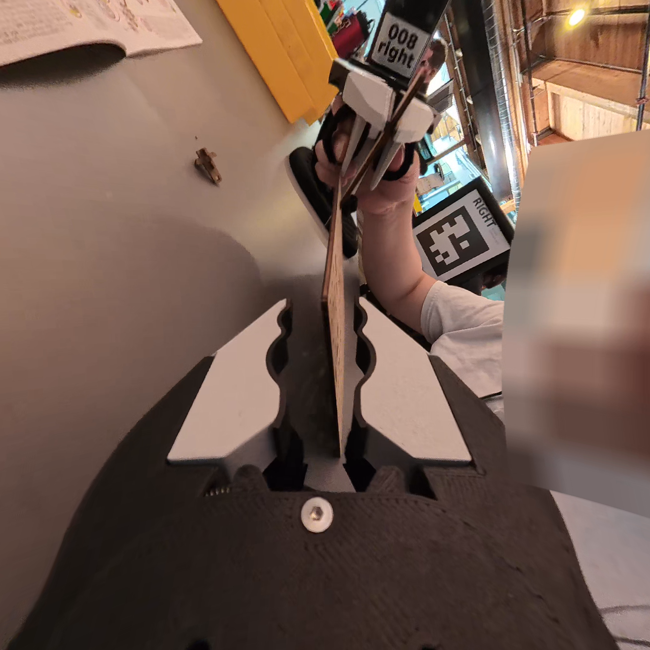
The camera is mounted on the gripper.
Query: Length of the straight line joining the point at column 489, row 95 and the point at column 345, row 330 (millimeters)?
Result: 6921 millimeters
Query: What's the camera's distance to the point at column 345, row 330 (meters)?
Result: 0.354 meters
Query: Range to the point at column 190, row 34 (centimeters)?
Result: 27.3 centimeters
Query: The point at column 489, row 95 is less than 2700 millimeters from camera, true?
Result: No
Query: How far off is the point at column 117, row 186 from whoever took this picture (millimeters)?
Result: 149 millimeters
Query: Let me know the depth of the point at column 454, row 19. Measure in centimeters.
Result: 451.0 centimeters
